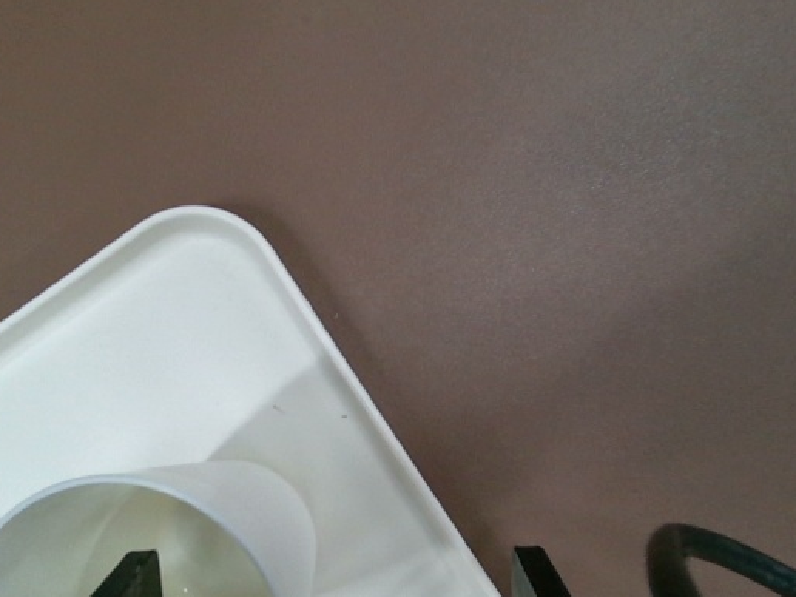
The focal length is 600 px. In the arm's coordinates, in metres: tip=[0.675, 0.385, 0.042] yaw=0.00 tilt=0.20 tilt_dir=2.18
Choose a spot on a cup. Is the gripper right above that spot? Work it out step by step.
Cup: at (241, 508)
Where the gripper would land: (356, 520)
Gap right in the image ≈ -0.025 m
Gap up in the image ≈ 0.015 m
Image right, in the arm's axes = (cos(yaw), sin(yaw)) = (cos(0.00), sin(0.00)) = (1.000, 0.000)
Image up, in the arm's axes = (-sin(yaw), cos(yaw)) = (0.000, 1.000)
Move = gap right · image right + gap up · image up = -0.025 · (1.000, 0.000) + 0.015 · (0.000, 1.000) = (-0.025, 0.015) m
Target = tip + move = (0.675, 0.385) + (-0.025, 0.015) = (0.650, 0.400) m
Distance to move = √((-0.025)² + 0.015²) = 0.029 m
Lined up (within 0.02 m)? 0.029 ≥ 0.02, so no
